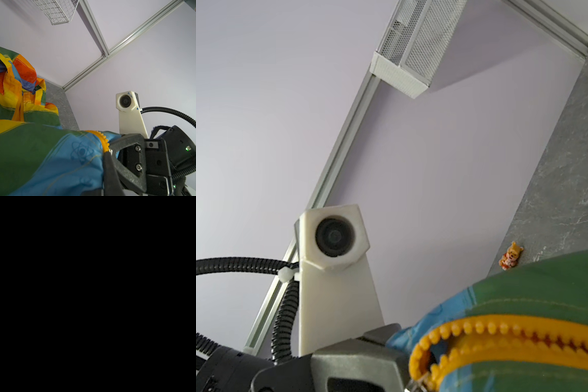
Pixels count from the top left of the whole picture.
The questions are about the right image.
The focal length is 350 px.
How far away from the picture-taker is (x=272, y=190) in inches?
28.51

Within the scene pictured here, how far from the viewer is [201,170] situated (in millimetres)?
719

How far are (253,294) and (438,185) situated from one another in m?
0.424

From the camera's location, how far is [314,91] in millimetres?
717

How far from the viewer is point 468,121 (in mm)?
725

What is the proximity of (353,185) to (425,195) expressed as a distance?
0.149 m

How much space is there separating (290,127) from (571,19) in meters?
0.619

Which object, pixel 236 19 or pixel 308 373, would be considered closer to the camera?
pixel 308 373

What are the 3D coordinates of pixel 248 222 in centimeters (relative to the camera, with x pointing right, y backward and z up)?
(-27.3, -72.7, -5.2)

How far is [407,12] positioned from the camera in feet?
2.182

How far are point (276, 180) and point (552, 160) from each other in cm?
54.3

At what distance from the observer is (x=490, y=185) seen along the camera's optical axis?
2.384 ft

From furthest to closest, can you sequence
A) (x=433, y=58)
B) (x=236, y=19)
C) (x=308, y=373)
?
(x=236, y=19) > (x=433, y=58) > (x=308, y=373)

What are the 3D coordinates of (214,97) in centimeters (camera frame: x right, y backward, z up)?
(-32.4, -71.3, 16.9)

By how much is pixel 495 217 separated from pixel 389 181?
0.793ft

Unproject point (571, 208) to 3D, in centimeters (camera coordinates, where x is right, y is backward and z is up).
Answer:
(28.7, -51.1, -1.9)

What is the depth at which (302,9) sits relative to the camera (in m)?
0.709

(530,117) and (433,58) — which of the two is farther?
(530,117)

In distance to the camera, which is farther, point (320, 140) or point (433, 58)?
point (320, 140)

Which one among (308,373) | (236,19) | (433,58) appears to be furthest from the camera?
(236,19)

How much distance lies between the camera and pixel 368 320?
7.63 inches

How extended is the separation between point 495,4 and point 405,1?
0.659 ft

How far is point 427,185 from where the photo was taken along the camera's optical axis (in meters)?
0.727
